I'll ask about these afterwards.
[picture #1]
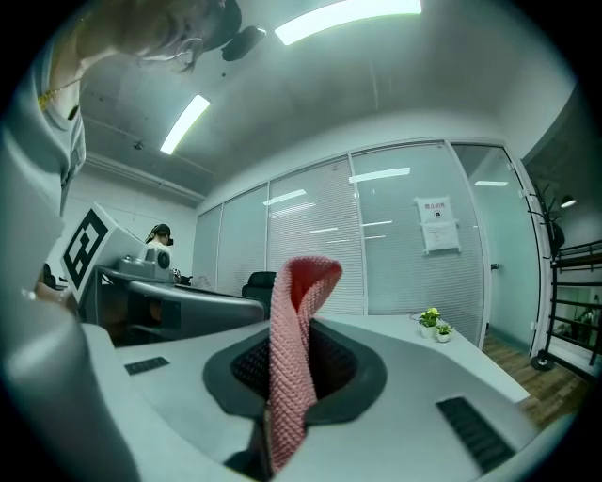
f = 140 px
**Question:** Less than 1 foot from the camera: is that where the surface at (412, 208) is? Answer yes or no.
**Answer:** No

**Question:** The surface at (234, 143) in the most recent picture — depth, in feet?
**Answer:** Approximately 7.4 feet

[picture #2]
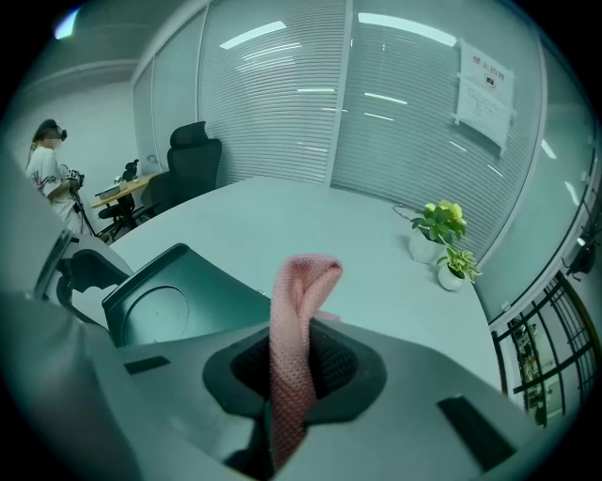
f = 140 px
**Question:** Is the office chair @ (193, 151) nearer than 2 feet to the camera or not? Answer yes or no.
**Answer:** No

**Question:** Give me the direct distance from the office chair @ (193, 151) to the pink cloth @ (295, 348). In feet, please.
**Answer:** Approximately 4.0 feet

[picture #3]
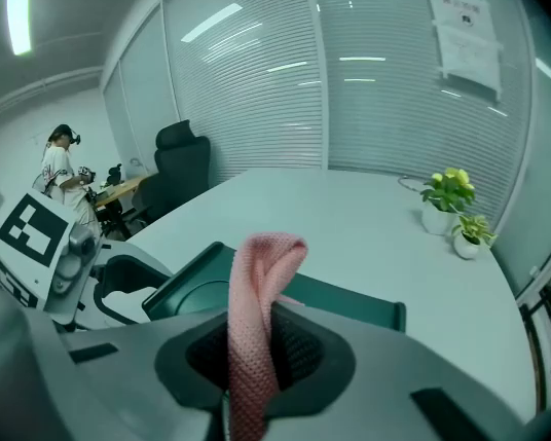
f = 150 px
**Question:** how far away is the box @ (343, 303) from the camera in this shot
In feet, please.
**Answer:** Approximately 0.4 feet

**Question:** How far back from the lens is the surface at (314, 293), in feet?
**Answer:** Approximately 0.5 feet

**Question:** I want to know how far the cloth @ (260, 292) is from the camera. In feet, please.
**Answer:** Approximately 0.3 feet

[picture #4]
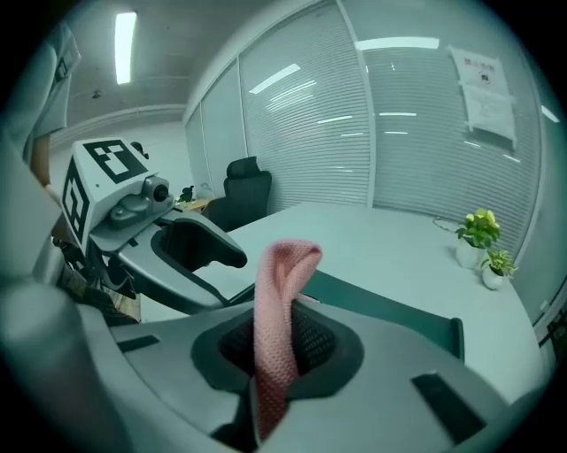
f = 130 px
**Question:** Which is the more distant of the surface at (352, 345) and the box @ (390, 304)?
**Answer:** The box @ (390, 304)

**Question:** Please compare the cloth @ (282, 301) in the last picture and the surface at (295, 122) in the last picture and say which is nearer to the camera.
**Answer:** The cloth @ (282, 301) in the last picture

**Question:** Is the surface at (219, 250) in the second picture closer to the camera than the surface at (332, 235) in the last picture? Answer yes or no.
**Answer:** Yes

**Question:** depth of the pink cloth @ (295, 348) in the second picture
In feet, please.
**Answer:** Approximately 0.2 feet

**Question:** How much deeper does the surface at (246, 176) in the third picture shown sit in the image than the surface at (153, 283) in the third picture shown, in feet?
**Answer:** Approximately 2.0 feet

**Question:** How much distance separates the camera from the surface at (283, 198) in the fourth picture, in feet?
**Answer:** Approximately 3.6 feet

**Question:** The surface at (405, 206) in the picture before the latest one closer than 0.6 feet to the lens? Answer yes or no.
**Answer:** No

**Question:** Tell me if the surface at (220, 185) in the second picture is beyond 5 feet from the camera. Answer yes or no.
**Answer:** No

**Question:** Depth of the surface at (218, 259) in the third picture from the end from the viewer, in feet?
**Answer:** Approximately 0.8 feet

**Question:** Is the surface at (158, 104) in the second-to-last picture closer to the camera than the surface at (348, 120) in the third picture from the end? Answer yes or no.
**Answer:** No

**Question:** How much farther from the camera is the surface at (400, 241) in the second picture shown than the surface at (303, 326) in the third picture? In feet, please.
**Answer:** 0.9 feet

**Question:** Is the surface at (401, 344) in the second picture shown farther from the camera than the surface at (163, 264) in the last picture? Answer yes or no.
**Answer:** No

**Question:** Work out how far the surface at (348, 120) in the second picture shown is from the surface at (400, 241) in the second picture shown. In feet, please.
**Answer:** Approximately 1.9 feet

